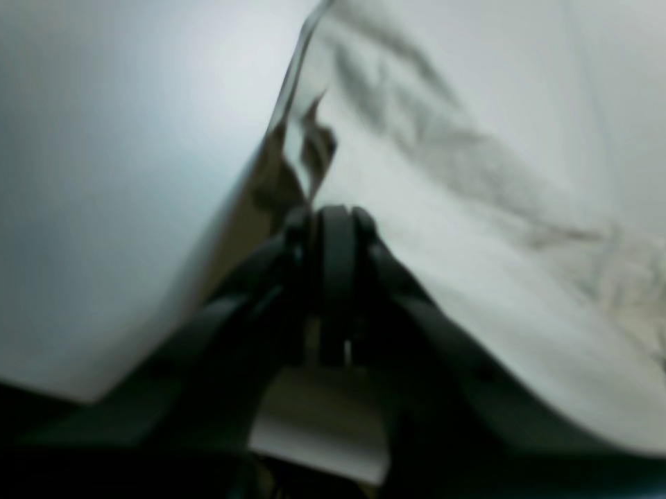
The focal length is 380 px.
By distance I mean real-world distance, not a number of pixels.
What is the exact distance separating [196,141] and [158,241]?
5.7cm

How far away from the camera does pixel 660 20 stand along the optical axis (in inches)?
15.10

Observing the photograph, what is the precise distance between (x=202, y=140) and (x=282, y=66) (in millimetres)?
65

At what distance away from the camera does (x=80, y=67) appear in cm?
17.6

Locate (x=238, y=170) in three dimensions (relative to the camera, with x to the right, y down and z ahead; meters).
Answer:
(-0.052, -0.043, 0.206)

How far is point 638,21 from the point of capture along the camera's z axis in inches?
14.48

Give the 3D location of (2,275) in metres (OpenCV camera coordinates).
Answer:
(-0.147, 0.012, 0.161)

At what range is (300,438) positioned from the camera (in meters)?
0.214

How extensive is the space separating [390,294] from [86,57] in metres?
0.191

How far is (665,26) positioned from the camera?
387 millimetres

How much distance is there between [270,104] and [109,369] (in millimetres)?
162

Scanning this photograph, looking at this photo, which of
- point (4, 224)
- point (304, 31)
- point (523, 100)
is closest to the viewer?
point (4, 224)

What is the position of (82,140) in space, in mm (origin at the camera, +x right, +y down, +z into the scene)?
(-119, -52, 176)

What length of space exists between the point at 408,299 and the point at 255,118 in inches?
6.47

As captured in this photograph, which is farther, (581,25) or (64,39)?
(581,25)

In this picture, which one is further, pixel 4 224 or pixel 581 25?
pixel 581 25

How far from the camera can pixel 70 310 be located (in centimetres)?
17.2

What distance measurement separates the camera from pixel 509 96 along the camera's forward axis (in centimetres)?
28.7

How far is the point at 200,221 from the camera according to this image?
198mm

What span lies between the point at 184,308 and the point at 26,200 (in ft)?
0.281

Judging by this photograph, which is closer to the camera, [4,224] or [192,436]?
[192,436]

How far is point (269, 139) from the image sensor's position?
20.3cm

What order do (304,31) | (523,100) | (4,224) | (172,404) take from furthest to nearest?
(523,100)
(304,31)
(4,224)
(172,404)
